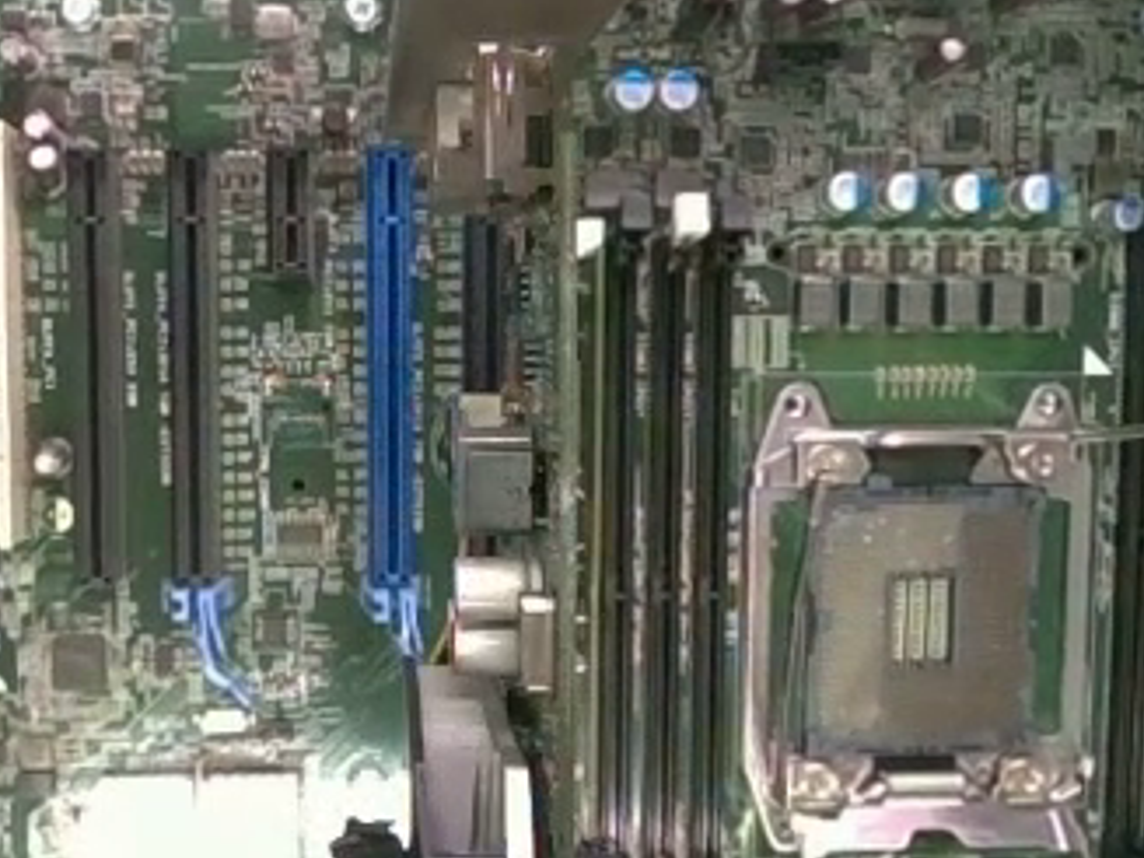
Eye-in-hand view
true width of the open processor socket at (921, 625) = 7.5 cm.
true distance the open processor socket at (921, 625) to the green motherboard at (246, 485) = 14.8 cm.
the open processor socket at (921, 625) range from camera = 29.8 cm.
